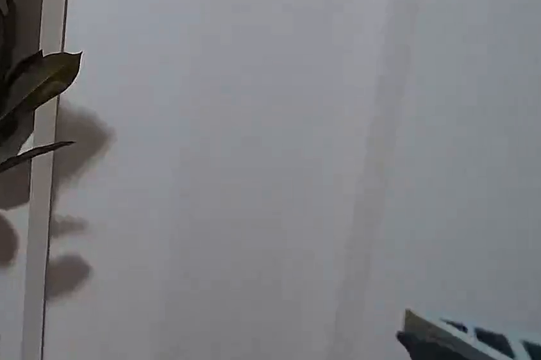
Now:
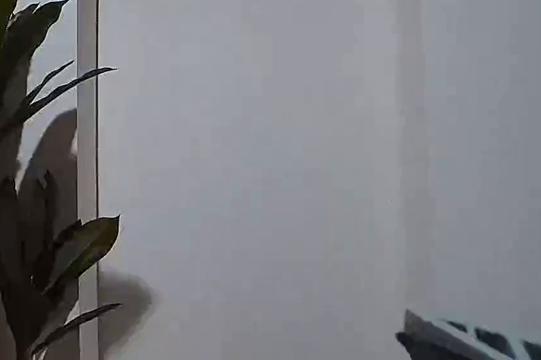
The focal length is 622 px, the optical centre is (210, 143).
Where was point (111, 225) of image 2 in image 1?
[73, 61]
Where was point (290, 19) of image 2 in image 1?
out of view
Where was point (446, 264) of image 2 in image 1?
[409, 148]
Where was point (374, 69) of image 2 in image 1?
out of view
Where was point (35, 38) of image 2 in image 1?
out of view
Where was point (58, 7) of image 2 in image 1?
out of view
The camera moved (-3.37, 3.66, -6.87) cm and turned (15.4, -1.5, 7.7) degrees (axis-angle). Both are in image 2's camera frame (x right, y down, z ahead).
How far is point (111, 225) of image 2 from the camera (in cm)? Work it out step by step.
Match in image 1: (73, 61)
Lens distortion: small
Corrected for the turn = (73, 61) rotated by (-15.4, 1.5, -7.7) degrees = (91, 247)
Disparity in y = 247 − 225 = 22 px
Pixels from centre = 247 − 143 = 104 px
Depth = (focal length × move down − pixels from centre × move ahead) / disparity = (622 × 3.66 − 104 × (-6.87)) / 22 = (2276.52 − (-714.48)) / 22 = 2991 / 22 = 136.0 cm
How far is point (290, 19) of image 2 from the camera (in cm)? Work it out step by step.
Match in image 1: out of view, so can't triangulate
Estimated depth ≈ 162.8 cm
